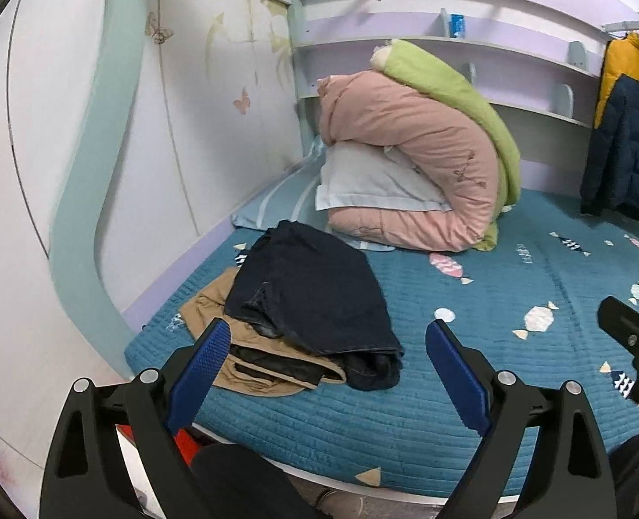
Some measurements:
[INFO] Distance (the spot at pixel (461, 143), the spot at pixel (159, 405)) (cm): 69.4
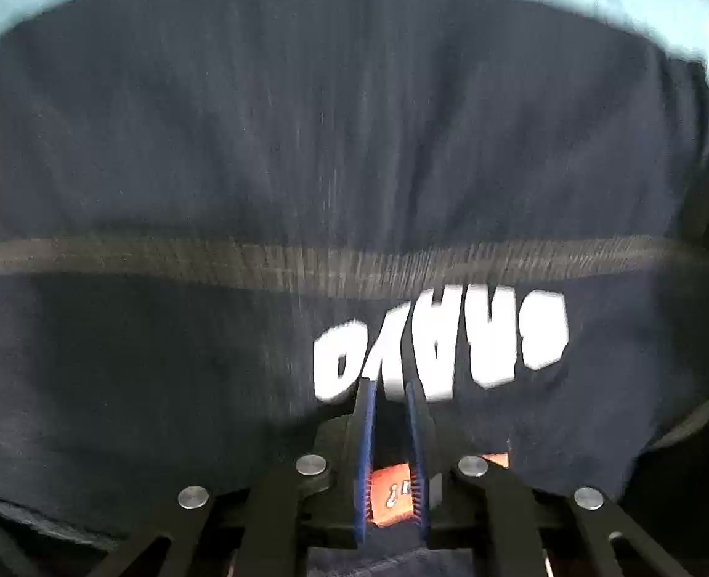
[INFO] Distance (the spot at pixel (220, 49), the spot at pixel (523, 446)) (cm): 18.1
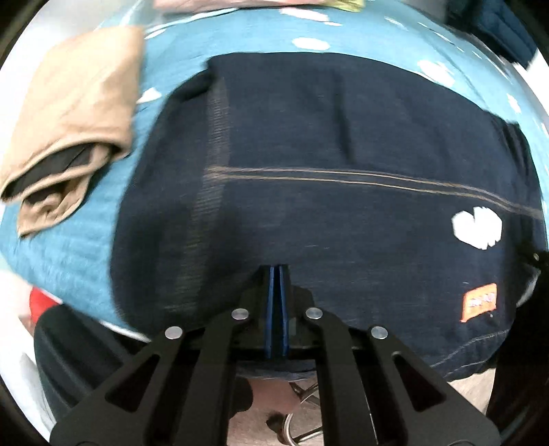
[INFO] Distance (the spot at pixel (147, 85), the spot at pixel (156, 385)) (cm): 32.8
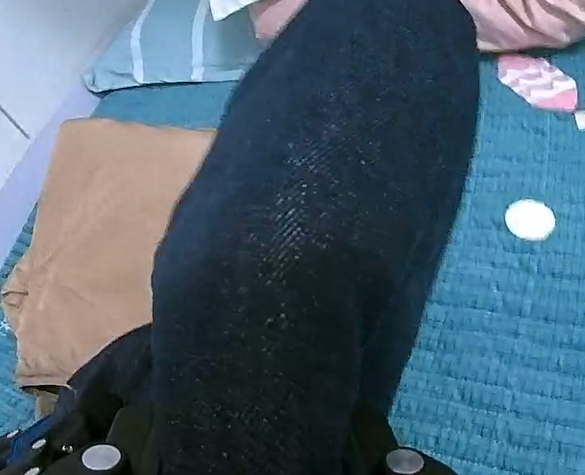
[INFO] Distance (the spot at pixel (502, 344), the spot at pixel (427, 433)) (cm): 8.5
